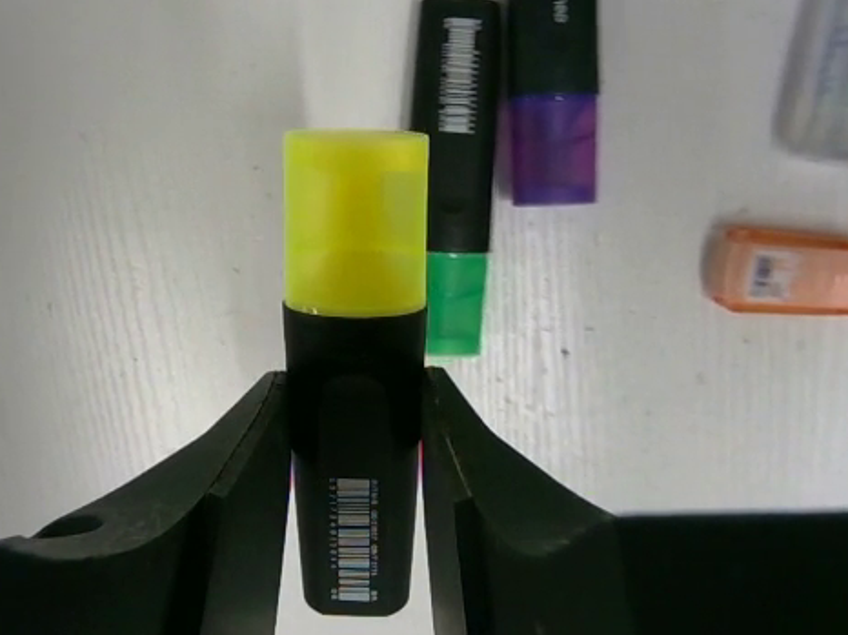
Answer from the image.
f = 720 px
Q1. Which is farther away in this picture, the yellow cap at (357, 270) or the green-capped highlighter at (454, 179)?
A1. green-capped highlighter

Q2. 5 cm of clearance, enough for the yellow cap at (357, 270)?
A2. yep

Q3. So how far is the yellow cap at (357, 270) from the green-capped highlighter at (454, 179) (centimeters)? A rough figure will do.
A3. 9

